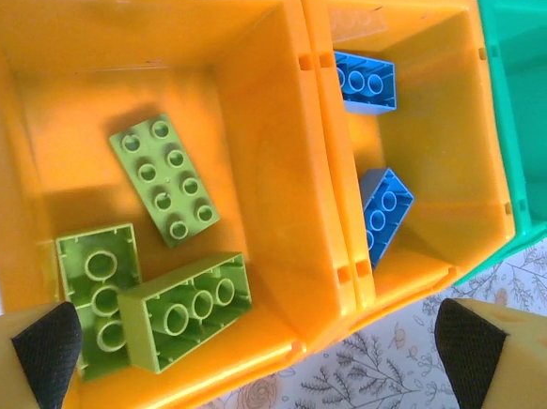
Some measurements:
Operator: Of left or right, which half of the picture contains the part of the orange-yellow bin at x=70, y=53?
1: left 2: right
Robot: 1: left
Operator: Which way, left or right in the camera's view, would the blue lego at x=366, y=78 move if kicked on the side turned away from the lime green lego at x=176, y=310?
1: left 2: right
Robot: 1: left
Operator: If the blue lego at x=366, y=78 had been mistakenly moved to exactly where the lime green lego at x=176, y=310 is, which way would it need to go back in the image, left or right?
1: right 2: left
Robot: 1: right
Operator: Is it false that the orange-yellow bin at x=70, y=53 sits left of the photo's centre?
1: yes 2: no
Robot: 2: no
